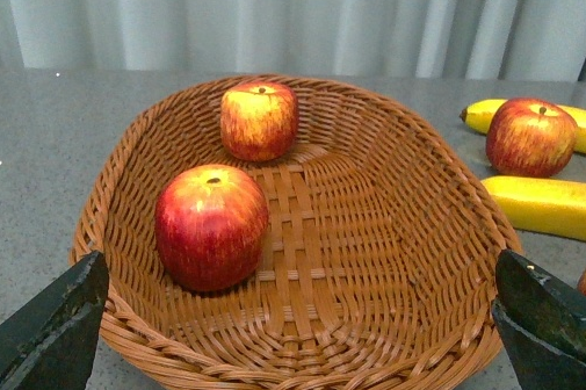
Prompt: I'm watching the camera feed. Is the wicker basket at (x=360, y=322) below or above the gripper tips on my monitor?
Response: In the shot, the wicker basket at (x=360, y=322) is below the gripper tips.

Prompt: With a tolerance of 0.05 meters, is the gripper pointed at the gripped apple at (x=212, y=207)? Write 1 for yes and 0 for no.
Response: 0

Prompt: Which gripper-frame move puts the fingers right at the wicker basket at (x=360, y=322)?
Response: Using the gripper's own axes, the move from the fingertips to the wicker basket is 0.052 meters right, 0.139 meters down and 0.103 meters forward.

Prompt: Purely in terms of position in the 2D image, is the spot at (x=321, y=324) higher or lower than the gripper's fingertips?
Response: In the 2D image, the spot at (x=321, y=324) appears lower than the gripper's fingertips.

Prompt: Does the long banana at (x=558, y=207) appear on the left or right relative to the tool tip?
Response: Compared with the jaws, the long banana at (x=558, y=207) is off to the right.

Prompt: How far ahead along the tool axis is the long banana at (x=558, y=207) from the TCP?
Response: Only counting the approach direction, the long banana at (x=558, y=207) is forward of the fingertip plane by 0.201 meters.

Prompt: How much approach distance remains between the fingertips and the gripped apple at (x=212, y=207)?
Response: To be level with the gripped apple at (x=212, y=207), the gripper must still advance 0.133 meters.

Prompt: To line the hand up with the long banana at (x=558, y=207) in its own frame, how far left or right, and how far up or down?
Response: To center the long banana at (x=558, y=207) on the tool axis, the gripper moves 0.219 meters right and 0.131 meters down.

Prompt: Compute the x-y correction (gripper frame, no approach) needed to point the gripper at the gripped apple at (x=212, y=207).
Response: To center the gripped apple at (x=212, y=207) on the tool axis, the gripper moves 0.031 meters left and 0.081 meters down.

